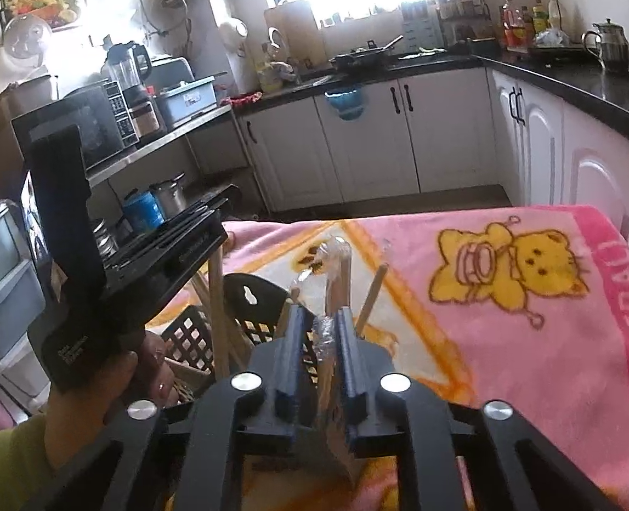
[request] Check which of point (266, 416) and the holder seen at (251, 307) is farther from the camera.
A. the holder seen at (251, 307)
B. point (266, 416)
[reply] A. the holder seen at (251, 307)
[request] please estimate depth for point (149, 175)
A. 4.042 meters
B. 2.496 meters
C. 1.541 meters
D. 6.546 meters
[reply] C. 1.541 meters
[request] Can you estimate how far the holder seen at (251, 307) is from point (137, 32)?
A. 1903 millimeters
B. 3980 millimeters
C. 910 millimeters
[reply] A. 1903 millimeters
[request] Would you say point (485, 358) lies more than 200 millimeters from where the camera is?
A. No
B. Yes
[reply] B. Yes
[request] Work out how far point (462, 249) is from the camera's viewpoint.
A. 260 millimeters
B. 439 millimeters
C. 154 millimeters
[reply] B. 439 millimeters
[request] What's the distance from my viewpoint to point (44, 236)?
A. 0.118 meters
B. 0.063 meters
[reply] A. 0.118 meters
